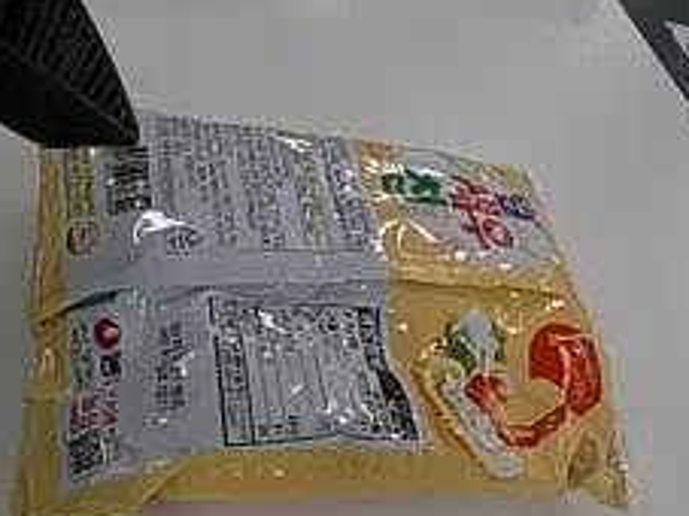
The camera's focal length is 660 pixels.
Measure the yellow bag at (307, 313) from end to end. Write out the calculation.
Physical size ≈ 21.3 cm
Opposite edges: (33, 325), (579, 303)
Size in the image = √((579 − 33)² + (325 − 303)²) = 546 px
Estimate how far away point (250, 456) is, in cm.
19.7
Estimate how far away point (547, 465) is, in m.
0.247
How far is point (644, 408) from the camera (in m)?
0.348
